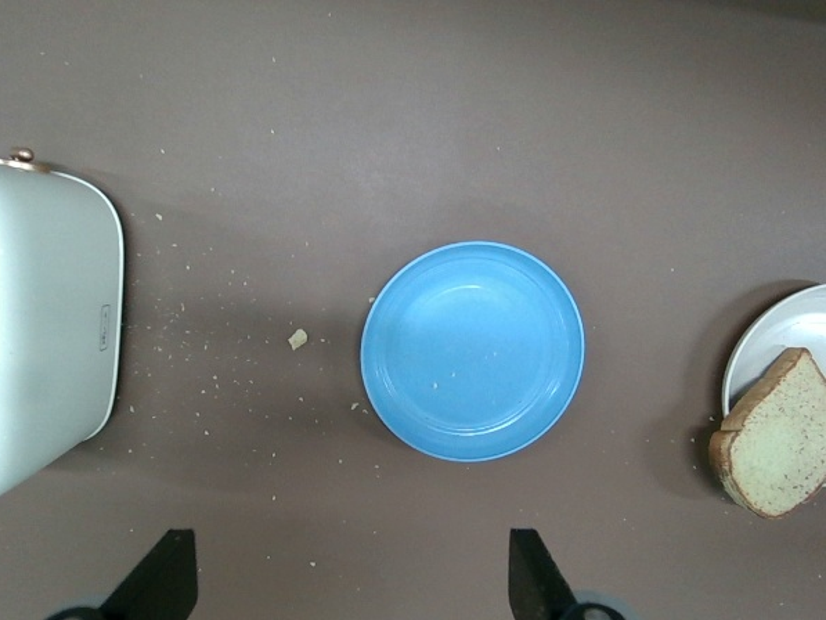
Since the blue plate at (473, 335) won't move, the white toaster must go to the right in the image to meet it.
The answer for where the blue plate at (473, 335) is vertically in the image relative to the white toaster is down.
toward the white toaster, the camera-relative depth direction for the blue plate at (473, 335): closer
